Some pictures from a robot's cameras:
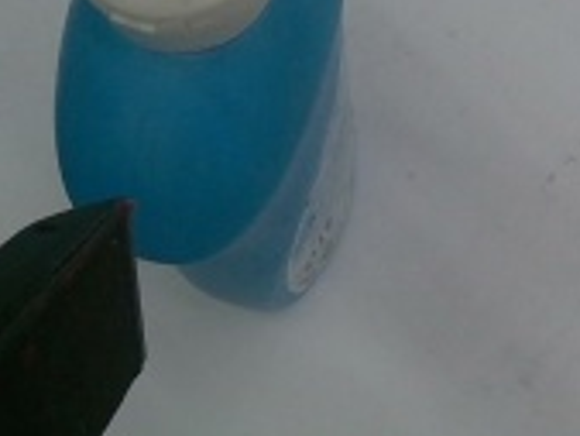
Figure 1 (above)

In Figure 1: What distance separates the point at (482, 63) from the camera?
approximately 33.8 centimeters
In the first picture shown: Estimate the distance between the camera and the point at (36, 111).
approximately 36.1 centimeters
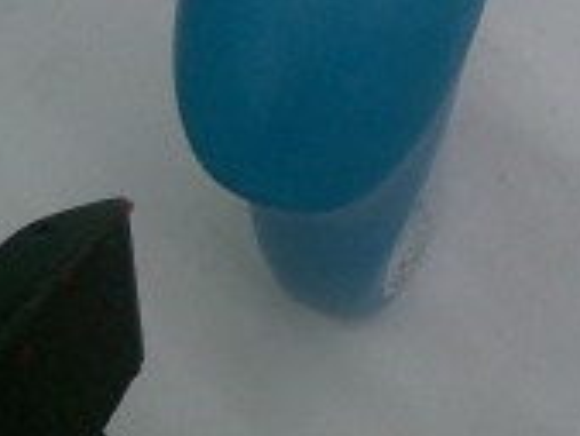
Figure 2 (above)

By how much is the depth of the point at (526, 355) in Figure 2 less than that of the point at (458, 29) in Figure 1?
4.7 centimeters
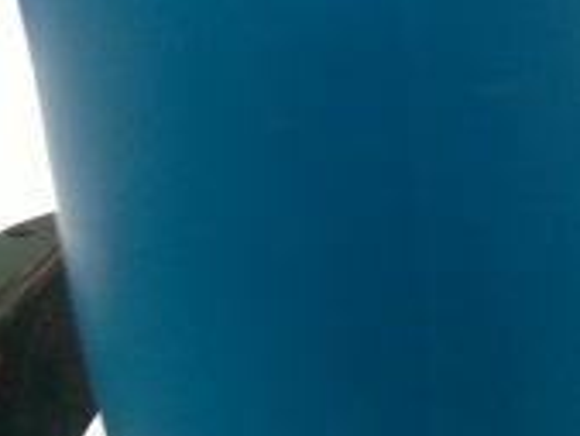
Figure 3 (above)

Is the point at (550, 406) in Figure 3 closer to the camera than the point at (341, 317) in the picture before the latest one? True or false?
true
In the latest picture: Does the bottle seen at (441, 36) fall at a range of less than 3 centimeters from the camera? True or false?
false
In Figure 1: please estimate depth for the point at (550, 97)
approximately 33.1 centimeters
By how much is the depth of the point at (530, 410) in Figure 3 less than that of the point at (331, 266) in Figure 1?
28.3 centimeters
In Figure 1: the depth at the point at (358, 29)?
approximately 34.6 centimeters
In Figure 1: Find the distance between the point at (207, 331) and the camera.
approximately 34.0 centimeters
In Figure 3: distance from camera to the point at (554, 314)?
approximately 4.8 centimeters
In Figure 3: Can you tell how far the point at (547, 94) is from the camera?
approximately 4.2 centimeters
